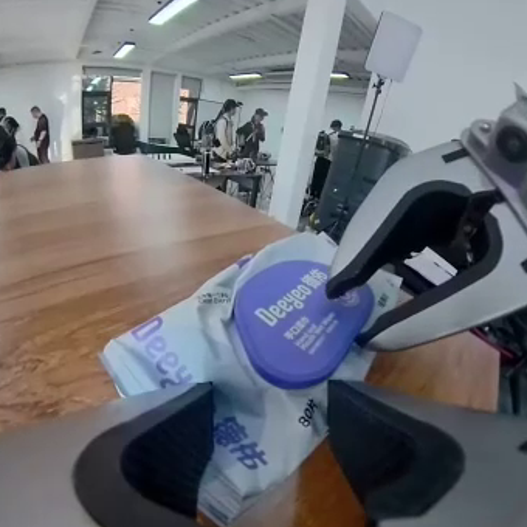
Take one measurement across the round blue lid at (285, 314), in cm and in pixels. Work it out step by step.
Physical size ≈ 7.1 cm
Endpoints: (241, 287), (346, 351)
Size in the image = √((346 − 241)² + (351 − 287)²) = 123 px
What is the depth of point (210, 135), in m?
3.160
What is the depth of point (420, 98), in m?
1.736
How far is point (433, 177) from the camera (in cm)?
11.4
